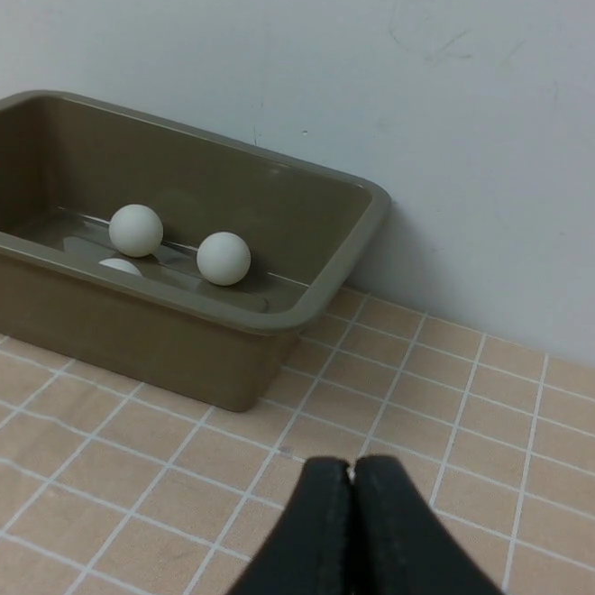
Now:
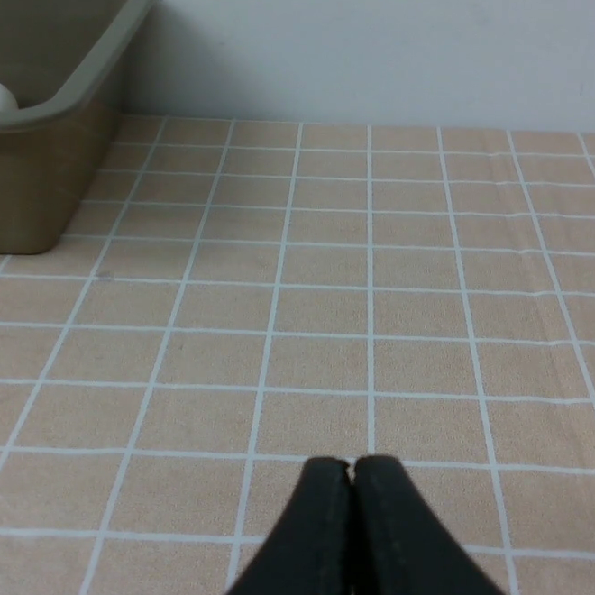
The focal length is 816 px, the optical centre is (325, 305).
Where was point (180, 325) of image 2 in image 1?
hidden
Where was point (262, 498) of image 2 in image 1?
out of view
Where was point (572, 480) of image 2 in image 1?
out of view
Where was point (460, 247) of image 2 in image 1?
out of view
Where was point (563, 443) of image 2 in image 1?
out of view
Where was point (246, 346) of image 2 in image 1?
hidden
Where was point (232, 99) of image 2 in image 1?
[429, 295]
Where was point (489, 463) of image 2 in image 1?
out of view
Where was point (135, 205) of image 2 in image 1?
[324, 384]
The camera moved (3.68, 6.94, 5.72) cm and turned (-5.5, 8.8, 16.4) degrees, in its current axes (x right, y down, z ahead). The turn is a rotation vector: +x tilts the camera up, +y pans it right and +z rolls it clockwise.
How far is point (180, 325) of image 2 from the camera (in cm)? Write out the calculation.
Match in image 1: hidden, so can't triangulate
Estimated depth ≈ 39.0 cm
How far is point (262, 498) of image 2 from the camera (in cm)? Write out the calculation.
Match in image 1: out of view, so can't triangulate
Estimated depth ≈ 30.7 cm
